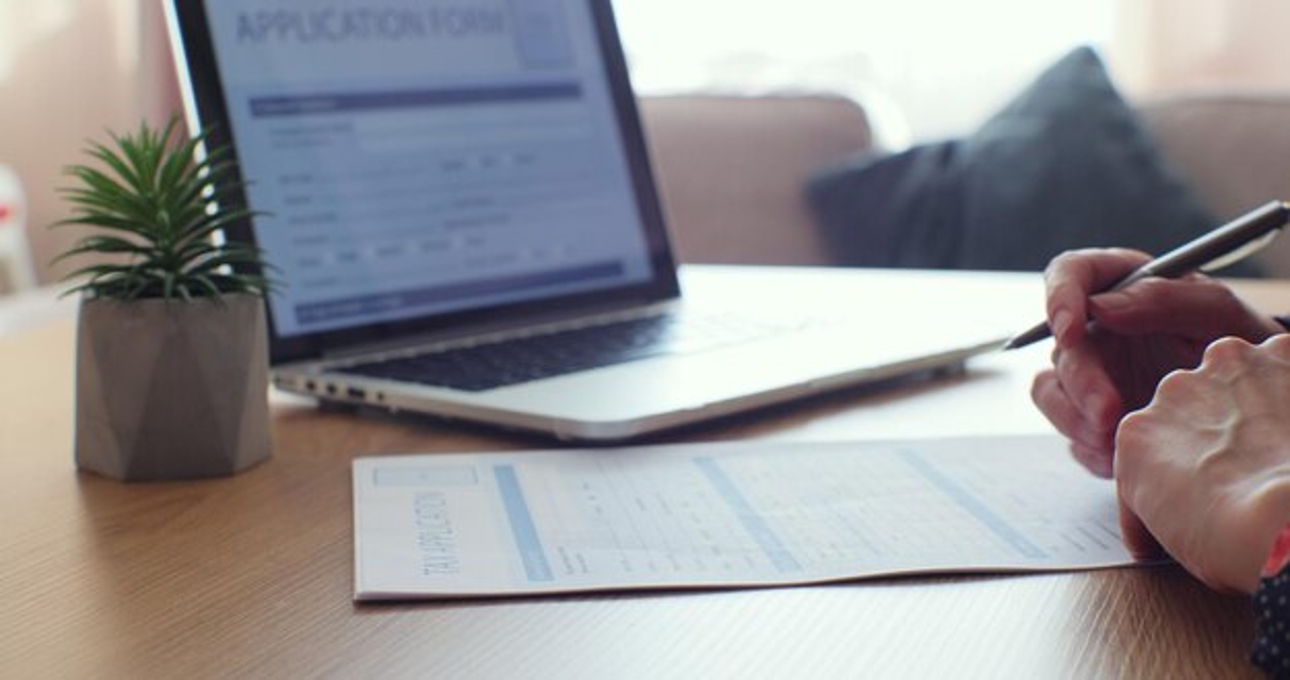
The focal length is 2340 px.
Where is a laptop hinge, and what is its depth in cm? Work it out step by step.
Position in the image: (499, 332)
Endpoints: (322, 357), (676, 303)
Apparent size = sqrt((676 - 322)^2 + (357 - 303)^2) = 358 px
Actual size ≈ 17.4 cm
Distance = focal length * actual size / apparent size = 2340 * 17.4 / 358 = 113.7 cm
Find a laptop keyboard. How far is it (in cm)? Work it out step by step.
Position in the image: (565, 353)
Endpoints: (334, 369), (779, 328)
Apparent size = sqrt((779 - 334)^2 + (369 - 328)^2) = 447 px
Actual size ≈ 20.5 cm
Distance = focal length * actual size / apparent size = 2340 * 20.5 / 447 = 107.3 cm
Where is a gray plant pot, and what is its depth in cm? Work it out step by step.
Position in the image: (172, 388)
Endpoints: (77, 402), (266, 371)
Apparent size = sqrt((266 - 77)^2 + (402 - 371)^2) = 192 px
Actual size ≈ 7.5 cm
Distance = focal length * actual size / apparent size = 2340 * 7.5 / 192 = 91.4 cm
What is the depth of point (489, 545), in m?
0.840
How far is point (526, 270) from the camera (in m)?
1.156
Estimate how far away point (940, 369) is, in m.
1.103
